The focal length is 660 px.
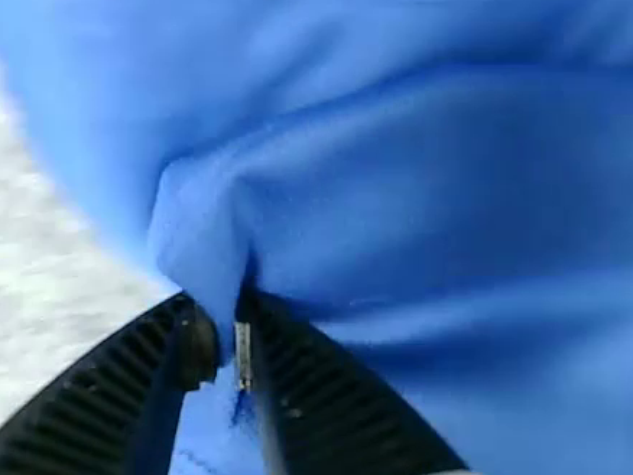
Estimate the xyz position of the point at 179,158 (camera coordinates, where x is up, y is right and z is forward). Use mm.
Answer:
(16, -28, 132)

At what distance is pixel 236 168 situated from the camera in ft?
0.420

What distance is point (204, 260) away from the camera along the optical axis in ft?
0.429

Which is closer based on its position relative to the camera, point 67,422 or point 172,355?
point 67,422

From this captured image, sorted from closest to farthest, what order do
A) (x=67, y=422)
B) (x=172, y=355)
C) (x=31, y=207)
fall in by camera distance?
(x=67, y=422), (x=172, y=355), (x=31, y=207)

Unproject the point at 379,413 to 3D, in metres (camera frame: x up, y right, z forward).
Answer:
(-0.025, 0.009, 0.096)

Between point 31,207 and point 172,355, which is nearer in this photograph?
point 172,355

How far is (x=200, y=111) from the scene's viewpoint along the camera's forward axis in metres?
0.127

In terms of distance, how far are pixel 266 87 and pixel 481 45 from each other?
4.1 centimetres

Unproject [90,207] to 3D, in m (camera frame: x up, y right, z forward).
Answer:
(0.006, -0.048, 0.136)

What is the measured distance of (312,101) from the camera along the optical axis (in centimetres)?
12.8

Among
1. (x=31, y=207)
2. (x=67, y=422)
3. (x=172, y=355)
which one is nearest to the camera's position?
(x=67, y=422)

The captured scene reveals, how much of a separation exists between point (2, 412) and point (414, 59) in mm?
140

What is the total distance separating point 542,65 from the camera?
0.127 m

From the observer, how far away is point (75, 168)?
0.427ft

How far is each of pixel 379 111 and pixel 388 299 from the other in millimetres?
45

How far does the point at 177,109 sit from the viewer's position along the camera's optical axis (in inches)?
4.94

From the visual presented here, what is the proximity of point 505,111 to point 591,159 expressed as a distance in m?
0.021

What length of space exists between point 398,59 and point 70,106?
0.208 feet

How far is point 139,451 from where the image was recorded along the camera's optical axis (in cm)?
8.8

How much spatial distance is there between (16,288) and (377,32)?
9.9 cm

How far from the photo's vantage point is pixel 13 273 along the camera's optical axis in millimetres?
145
